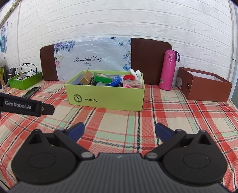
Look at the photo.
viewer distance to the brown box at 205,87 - 37.4 centimeters
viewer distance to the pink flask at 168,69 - 47.3 centimeters
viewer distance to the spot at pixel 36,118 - 31.7 centimeters
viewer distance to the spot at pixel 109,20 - 48.8 centimeters
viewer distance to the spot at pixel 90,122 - 31.9 centimeters
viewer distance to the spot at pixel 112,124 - 31.7 centimeters
